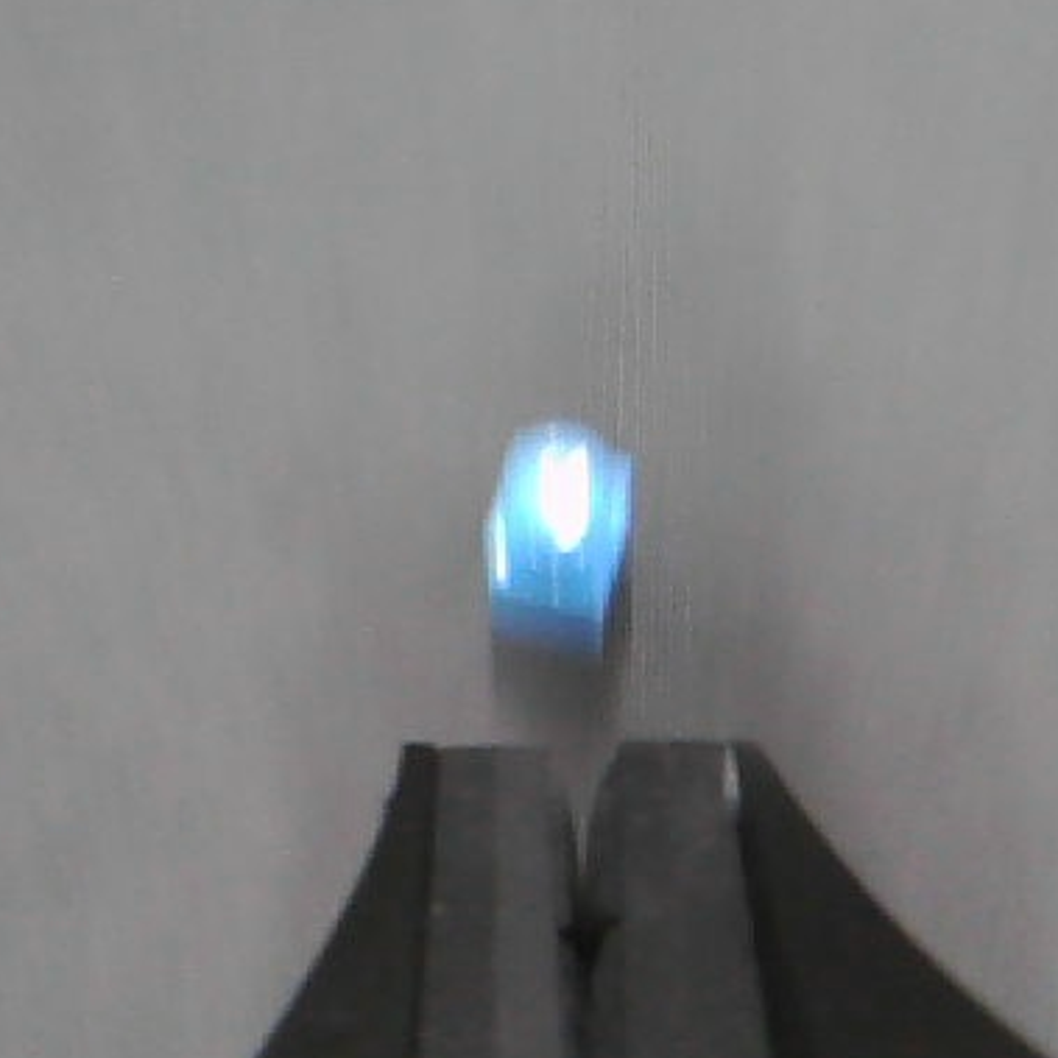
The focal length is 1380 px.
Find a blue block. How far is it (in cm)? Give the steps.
Position in the image: (559, 551)
Endpoints: (486, 530), (626, 552)
Size in pixels = sqrt((626 - 486)**2 + (552 - 530)**2) = 142 px
Physical size ~ 3.4 cm
Depth = focal length * physical size / size in pixels = 1380 * 3.4 / 142 = 33.0 cm
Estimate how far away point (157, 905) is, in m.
0.332
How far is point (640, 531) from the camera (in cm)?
37.4
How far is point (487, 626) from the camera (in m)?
0.363
